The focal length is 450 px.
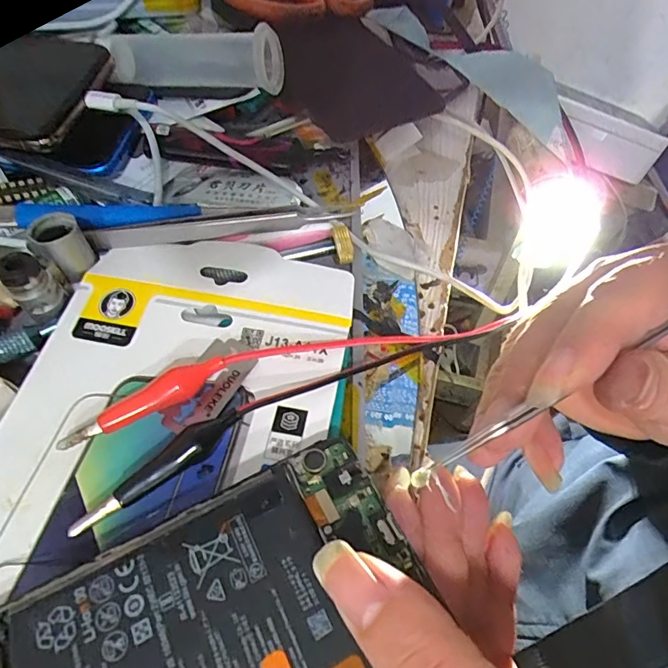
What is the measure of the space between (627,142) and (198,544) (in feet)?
2.867

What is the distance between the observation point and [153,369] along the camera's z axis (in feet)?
0.592

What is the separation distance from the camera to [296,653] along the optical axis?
0.383 feet

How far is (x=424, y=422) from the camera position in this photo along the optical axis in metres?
0.185

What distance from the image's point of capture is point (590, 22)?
0.746 metres

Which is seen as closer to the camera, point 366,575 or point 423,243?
point 366,575

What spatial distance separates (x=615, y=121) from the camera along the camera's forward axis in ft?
2.368

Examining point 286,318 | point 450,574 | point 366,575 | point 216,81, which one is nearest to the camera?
point 366,575

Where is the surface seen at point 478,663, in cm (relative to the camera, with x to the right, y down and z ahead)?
(3.2, 7.3, 10.0)

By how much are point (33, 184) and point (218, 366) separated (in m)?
0.151

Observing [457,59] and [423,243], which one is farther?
[457,59]

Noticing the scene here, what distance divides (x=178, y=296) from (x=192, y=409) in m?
0.054

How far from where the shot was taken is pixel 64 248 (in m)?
0.191

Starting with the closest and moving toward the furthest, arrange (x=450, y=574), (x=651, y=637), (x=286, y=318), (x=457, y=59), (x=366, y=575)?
(x=366, y=575) < (x=450, y=574) < (x=286, y=318) < (x=651, y=637) < (x=457, y=59)

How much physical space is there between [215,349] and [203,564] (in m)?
0.082

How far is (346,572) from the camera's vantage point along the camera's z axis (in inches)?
4.68

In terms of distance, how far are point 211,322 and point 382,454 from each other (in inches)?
3.51

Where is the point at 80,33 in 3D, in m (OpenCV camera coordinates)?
(-0.175, -0.207, 0.313)

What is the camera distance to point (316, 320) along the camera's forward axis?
192 millimetres

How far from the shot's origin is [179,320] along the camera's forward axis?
0.191 metres

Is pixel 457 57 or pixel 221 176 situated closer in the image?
pixel 221 176

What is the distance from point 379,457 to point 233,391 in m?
0.061

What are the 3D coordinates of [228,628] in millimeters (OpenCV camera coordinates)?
(-28, 78, 120)
